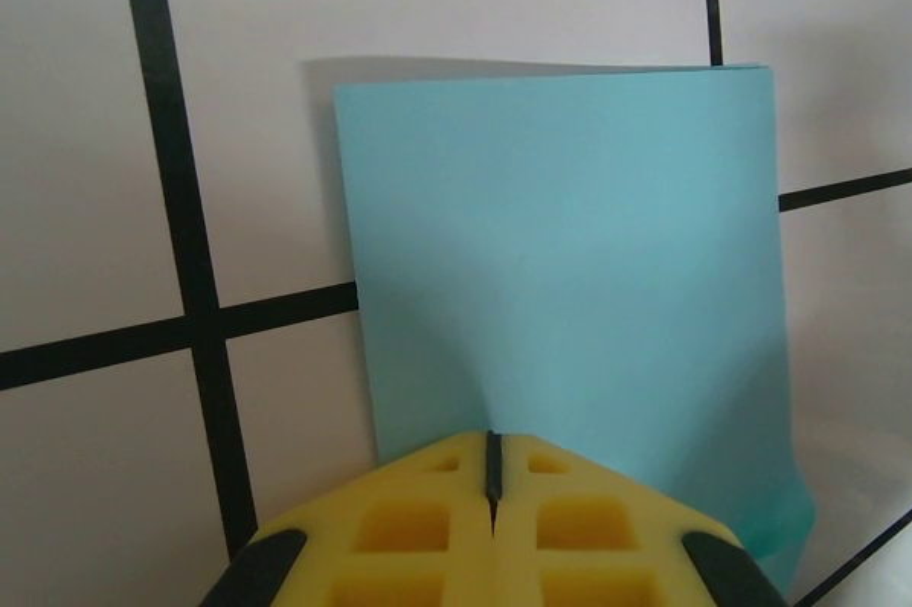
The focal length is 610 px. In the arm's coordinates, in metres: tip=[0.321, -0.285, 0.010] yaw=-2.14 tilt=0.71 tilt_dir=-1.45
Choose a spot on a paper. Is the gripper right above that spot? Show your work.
Paper: at (565, 272)
Spot straight below the gripper: (484, 458)
Gap right in the picture: about 0.016 m
Gap up in the picture: about 0.029 m
Picture right, in the arm's axes = (cos(yaw), sin(yaw)) = (cos(-2.14), sin(-2.14)) = (-0.539, -0.842)
Picture up, in the arm's axes = (-sin(yaw), cos(yaw)) = (0.842, -0.539)
Move = gap right * picture right + gap up * picture up = 0.016 * (-0.539, -0.842) + 0.029 * (0.842, -0.539) = (0.016, -0.029) m
Goal = tip + move = (0.321, -0.285) + (0.016, -0.029) = (0.337, -0.314) m
Length of the move = sqrt(0.016^2 + (-0.029)^2) = 0.033 m
Lined up (within 0.02 m)? 0.033 >= 0.02, so no
